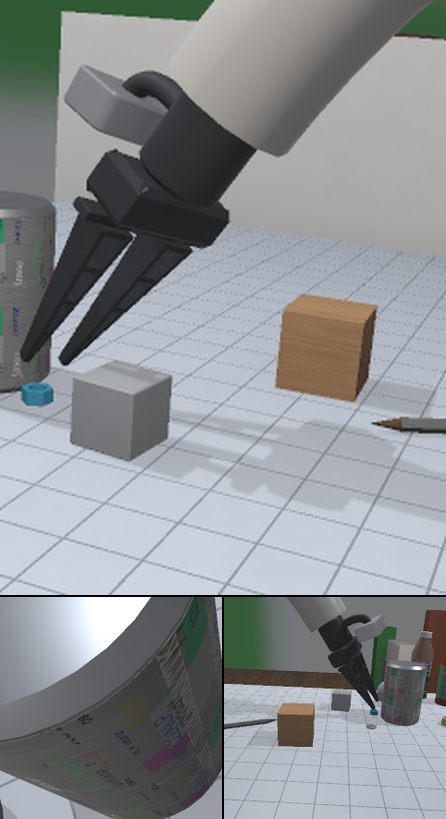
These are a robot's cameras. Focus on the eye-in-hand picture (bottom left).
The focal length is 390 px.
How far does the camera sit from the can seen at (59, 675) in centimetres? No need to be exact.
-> 6 centimeters.
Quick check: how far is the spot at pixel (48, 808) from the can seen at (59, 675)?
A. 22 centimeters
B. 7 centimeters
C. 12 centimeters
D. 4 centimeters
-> C
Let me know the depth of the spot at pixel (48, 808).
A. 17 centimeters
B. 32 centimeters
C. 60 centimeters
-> A
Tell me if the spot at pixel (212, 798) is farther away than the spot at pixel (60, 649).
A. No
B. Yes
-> B
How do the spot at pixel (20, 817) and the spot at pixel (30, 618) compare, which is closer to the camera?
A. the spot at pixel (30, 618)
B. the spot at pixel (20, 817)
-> A
